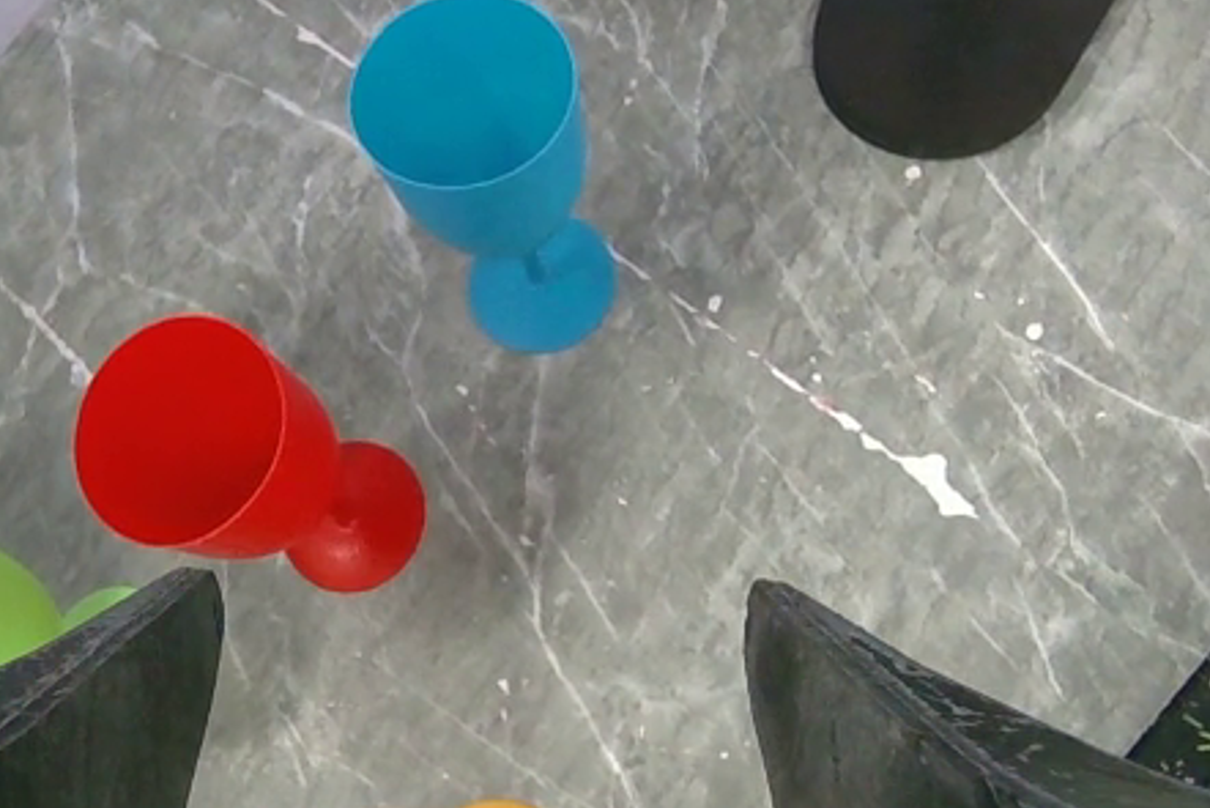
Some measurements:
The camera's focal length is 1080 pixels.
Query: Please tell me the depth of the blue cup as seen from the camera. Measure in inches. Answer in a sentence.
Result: The camera's distance to the blue cup comes out to 17.3 in.
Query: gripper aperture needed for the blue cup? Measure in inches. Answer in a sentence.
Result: A gripper closing on the blue cup needs an opening of about 2.8 in.
